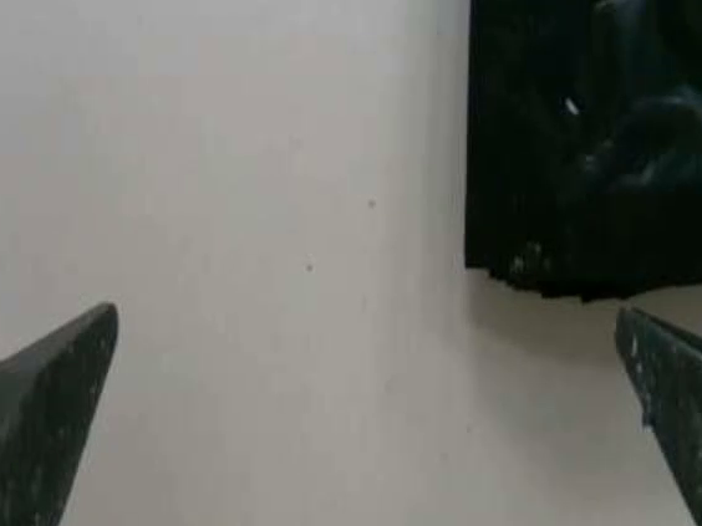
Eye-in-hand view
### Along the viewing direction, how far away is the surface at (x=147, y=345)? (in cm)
58.9

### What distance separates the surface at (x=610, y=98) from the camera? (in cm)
48.4

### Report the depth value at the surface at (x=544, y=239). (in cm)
51.1

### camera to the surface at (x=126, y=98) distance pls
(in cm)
55.2

